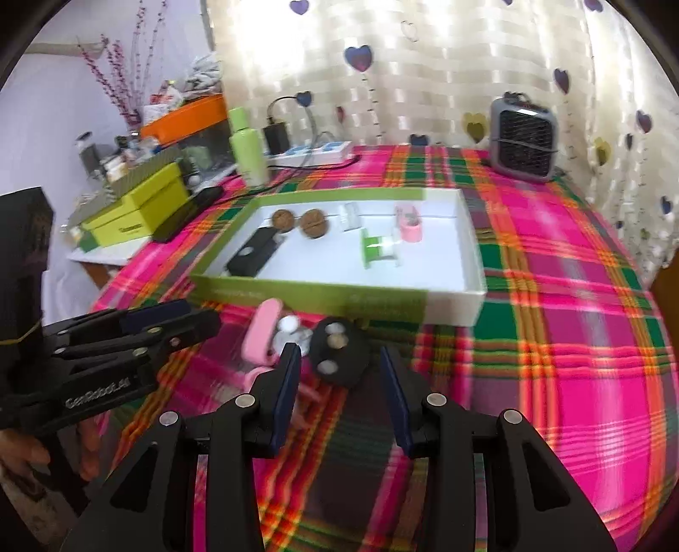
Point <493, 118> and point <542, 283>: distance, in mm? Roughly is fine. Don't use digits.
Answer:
Two hundred eighty-one millimetres
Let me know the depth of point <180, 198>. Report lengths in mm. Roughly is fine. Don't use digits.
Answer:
Four hundred seventy-two millimetres
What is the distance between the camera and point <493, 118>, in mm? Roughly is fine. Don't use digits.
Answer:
Two hundred eighty-five millimetres
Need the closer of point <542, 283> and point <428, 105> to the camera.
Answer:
Point <542, 283>
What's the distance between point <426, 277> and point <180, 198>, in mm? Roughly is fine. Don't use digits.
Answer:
Five hundred twenty-five millimetres
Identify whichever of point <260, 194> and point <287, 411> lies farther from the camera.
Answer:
Point <260, 194>
